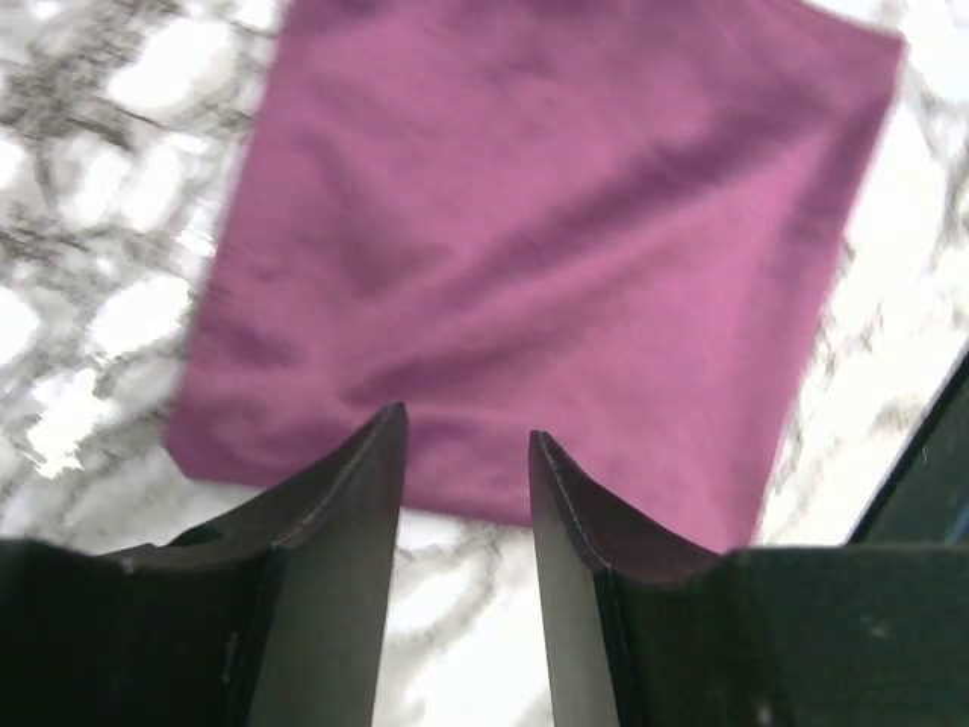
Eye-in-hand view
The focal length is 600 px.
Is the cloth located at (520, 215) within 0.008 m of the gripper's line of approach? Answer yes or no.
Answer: no
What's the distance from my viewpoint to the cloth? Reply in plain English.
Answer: The distance from the camera to the cloth comes out to 0.216 m.
